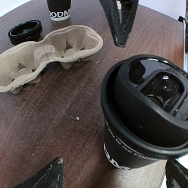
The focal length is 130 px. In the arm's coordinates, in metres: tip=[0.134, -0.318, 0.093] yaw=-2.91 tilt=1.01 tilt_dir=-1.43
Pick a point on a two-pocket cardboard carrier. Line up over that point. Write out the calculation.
Two-pocket cardboard carrier: at (44, 50)
Going straight down, the gripper lands at: (105, 169)
Gap right in the picture ≈ -0.118 m
Gap up in the picture ≈ 0.165 m
Picture right, in the arm's axes = (cos(yaw), sin(yaw)) = (cos(-2.91), sin(-2.91)) = (-0.973, -0.230)
Picture up, in the arm's axes = (-sin(yaw), cos(yaw)) = (0.230, -0.973)
Move = gap right · picture right + gap up · picture up = -0.118 · (-0.973, -0.230) + 0.165 · (0.230, -0.973) = (0.153, -0.133) m
Target = tip + move = (0.134, -0.318) + (0.153, -0.133) = (0.287, -0.451) m
Length of the move = √(0.153² + (-0.133)²) = 0.203 m
Already lined up (within 0.02 m)? 0.203 ≥ 0.02, so no
